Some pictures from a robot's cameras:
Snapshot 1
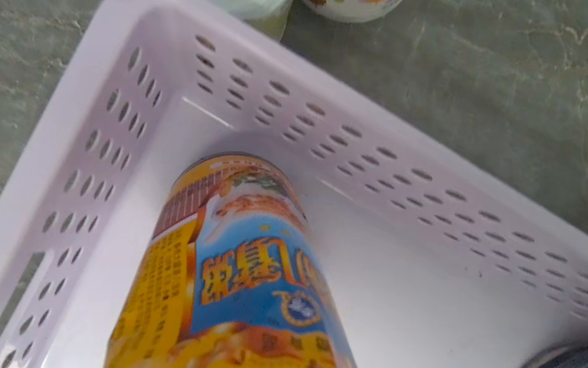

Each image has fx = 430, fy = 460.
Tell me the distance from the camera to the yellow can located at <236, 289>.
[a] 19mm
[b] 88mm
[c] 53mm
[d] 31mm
b
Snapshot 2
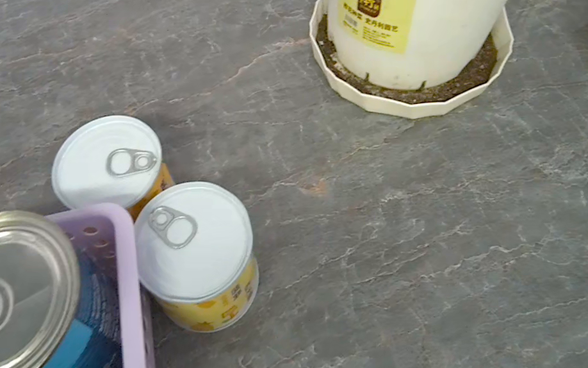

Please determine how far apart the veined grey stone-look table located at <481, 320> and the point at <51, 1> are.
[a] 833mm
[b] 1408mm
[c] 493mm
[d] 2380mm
c
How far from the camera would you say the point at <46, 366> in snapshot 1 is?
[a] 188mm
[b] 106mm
a
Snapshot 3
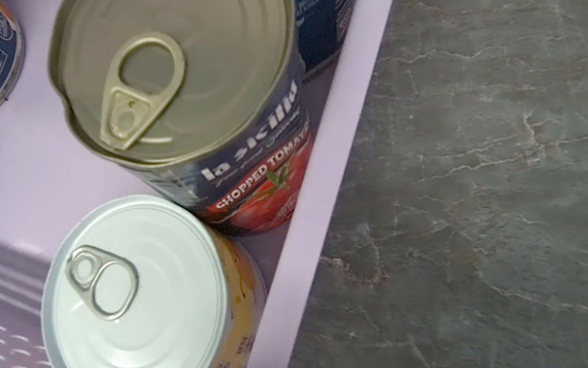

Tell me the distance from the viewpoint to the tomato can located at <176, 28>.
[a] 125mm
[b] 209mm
a
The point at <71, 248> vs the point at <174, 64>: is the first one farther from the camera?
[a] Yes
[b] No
a
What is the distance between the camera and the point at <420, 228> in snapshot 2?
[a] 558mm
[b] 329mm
b
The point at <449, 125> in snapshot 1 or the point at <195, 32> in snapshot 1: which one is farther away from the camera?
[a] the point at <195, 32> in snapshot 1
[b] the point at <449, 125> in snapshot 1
b
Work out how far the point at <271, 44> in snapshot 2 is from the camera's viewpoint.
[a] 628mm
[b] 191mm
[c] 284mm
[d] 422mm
d
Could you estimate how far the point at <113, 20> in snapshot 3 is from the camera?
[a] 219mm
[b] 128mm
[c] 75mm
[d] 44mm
b
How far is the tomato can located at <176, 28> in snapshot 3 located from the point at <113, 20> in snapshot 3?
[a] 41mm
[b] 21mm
b
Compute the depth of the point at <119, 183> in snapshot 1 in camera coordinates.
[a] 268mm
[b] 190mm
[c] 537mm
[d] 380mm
b
